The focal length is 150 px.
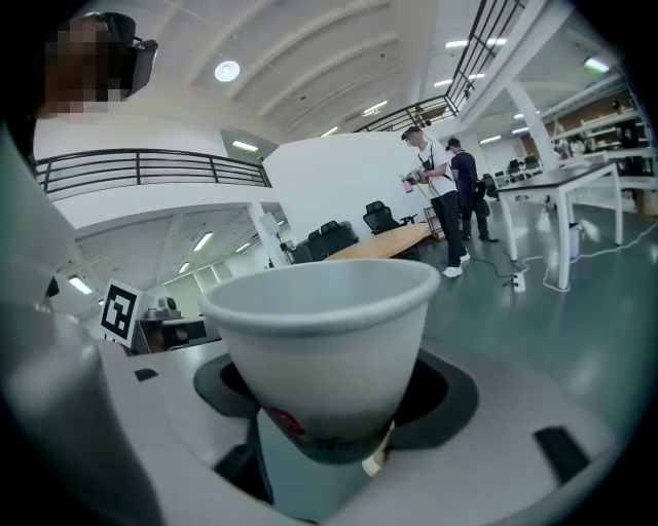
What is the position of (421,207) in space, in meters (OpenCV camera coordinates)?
(1.751, -1.083, 2.653)

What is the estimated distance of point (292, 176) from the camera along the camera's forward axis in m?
3.425

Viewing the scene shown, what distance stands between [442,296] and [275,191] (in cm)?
416.0

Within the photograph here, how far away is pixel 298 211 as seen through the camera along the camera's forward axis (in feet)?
12.059

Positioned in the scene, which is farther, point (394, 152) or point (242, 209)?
point (242, 209)

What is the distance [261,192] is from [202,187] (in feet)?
4.659

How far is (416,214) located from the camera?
2.697 metres

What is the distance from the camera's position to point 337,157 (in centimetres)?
291.4

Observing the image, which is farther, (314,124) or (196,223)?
(314,124)

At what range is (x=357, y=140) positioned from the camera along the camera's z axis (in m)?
2.669

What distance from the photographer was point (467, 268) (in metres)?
1.392

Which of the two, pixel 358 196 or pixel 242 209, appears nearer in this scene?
pixel 358 196

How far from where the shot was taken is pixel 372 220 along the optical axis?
245.7 centimetres

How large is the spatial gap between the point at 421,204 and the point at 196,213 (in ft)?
14.817

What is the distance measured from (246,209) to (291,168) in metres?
1.560

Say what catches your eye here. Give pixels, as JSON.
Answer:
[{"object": "cup", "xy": [319, 338]}]

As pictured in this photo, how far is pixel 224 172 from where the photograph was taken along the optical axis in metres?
2.760

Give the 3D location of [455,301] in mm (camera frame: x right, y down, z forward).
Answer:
(1070, 324, 1093)
